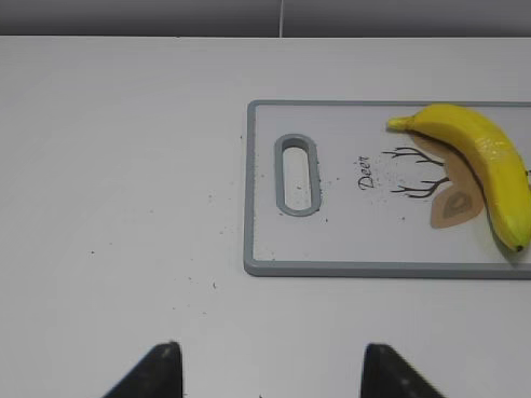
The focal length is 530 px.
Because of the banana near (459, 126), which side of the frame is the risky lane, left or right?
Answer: right
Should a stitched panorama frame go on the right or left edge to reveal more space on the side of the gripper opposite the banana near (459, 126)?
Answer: left
